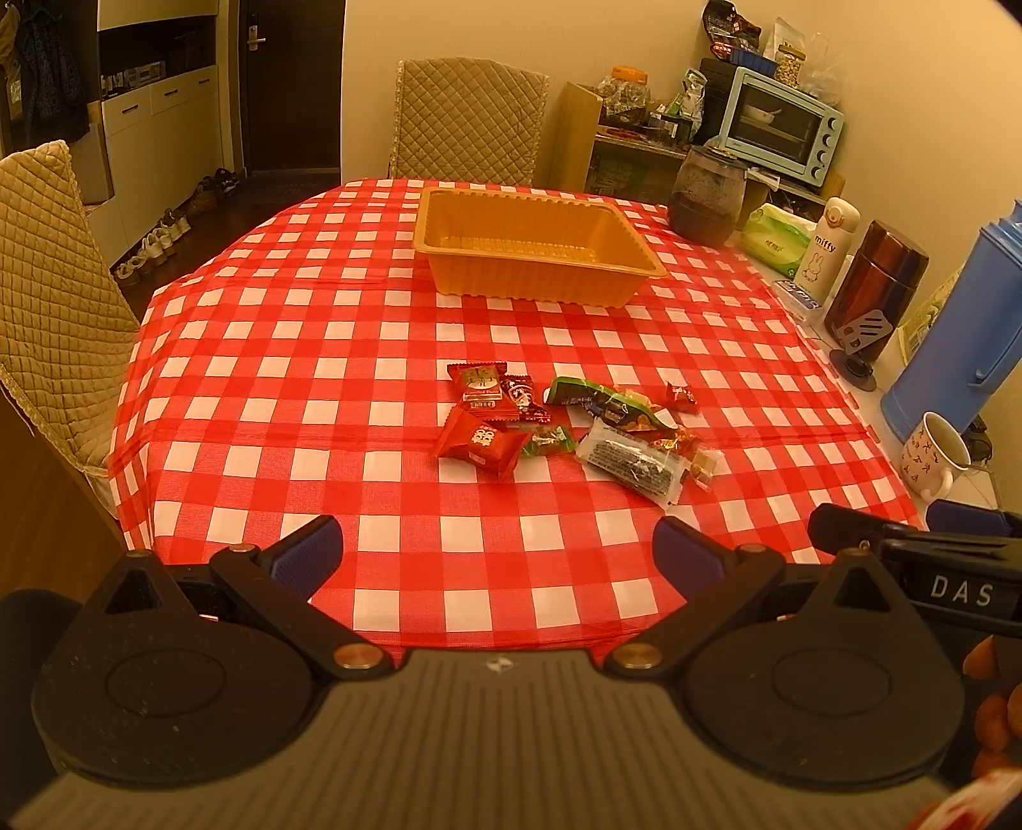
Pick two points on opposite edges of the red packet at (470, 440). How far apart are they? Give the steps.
True size ~ 6.0 cm
Endpoints: (443, 430), (518, 458)
Apparent size = sqrt((518 - 443)**2 + (458 - 430)**2) = 80 px
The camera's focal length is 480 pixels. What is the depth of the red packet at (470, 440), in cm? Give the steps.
Depth = focal length * true size / apparent size = 480 * 6.0 / 80 = 36.0 cm
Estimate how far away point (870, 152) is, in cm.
99.6
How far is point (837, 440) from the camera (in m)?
0.43
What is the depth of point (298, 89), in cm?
243.3
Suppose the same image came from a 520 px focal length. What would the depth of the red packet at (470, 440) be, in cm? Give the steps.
Depth = focal length * true size / apparent size = 520 * 6.0 / 80 = 39.0 cm
